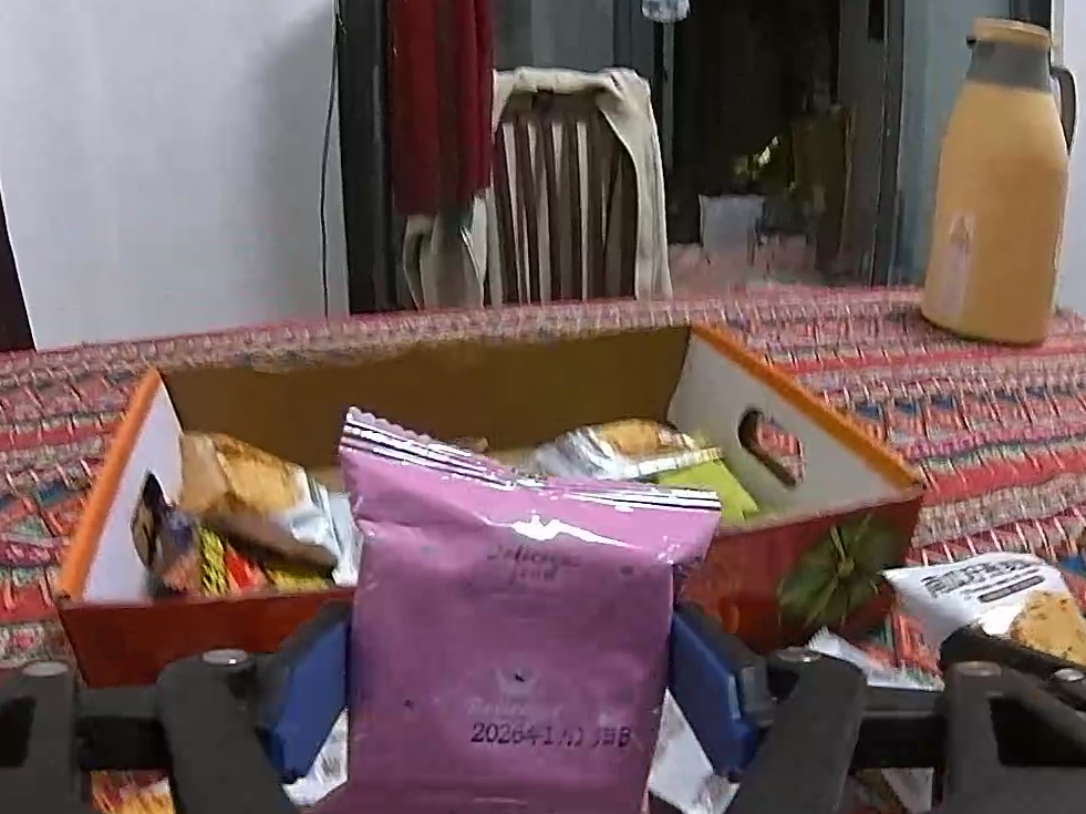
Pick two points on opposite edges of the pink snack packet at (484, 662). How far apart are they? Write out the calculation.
Real size ~ 5.5 cm
Edges: (351, 633), (661, 702)
Size in pixels = sqrt((661 - 351)**2 + (702 - 633)**2) = 318 px
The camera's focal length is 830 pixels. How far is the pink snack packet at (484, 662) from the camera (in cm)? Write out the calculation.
Depth = focal length * real size / size in pixels = 830 * 5.5 / 318 = 14.4 cm
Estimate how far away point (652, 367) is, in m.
0.505
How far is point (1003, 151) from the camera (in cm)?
64.1
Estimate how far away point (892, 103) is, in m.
2.249
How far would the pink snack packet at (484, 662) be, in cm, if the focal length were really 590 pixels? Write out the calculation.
Depth = focal length * real size / size in pixels = 590 * 5.5 / 318 = 10.2 cm
